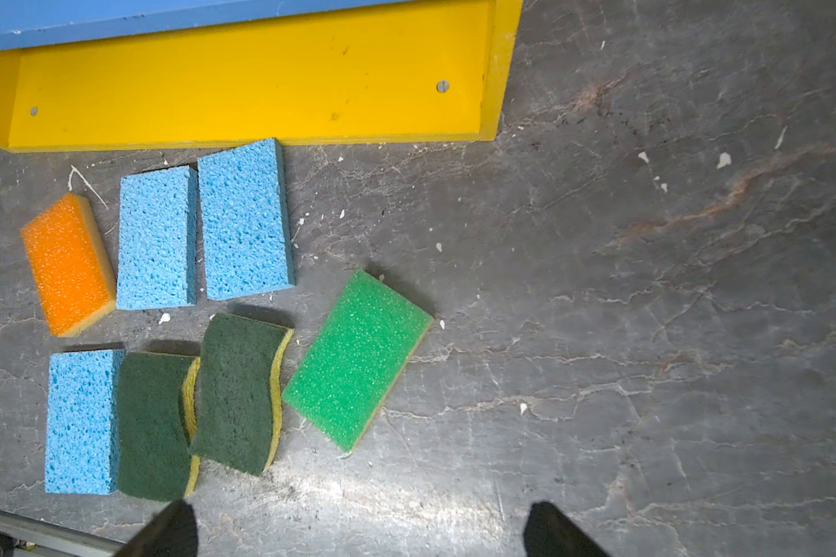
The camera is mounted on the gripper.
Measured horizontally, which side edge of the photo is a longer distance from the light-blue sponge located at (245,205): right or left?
Right

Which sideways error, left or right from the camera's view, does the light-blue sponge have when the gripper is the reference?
Left

